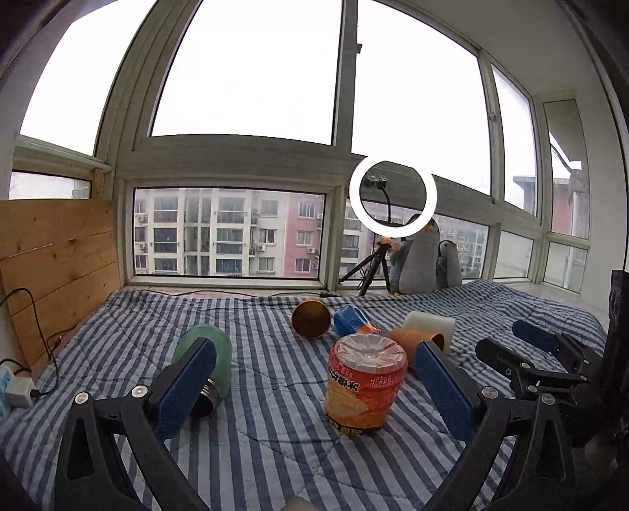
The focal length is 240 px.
[INFO] the surface at column 389, row 345 observed depth: 25.0 cm
[INFO] the surface at column 192, row 192 vs the surface at column 259, row 416 nearer: the surface at column 259, row 416
[INFO] the surface at column 142, row 392 depth from viewpoint: 6.1 cm
[INFO] camera depth of the surface at column 180, row 386: 7.3 cm
[INFO] the surface at column 196, row 388 distance from viewpoint: 8.4 cm
[INFO] distance the surface at column 192, row 192 to the surface at column 180, row 386: 71.1 cm
[INFO] camera range to the surface at column 415, row 87: 73.5 cm
[INFO] d(the surface at column 259, row 416, the surface at column 142, row 392): 21.8 cm
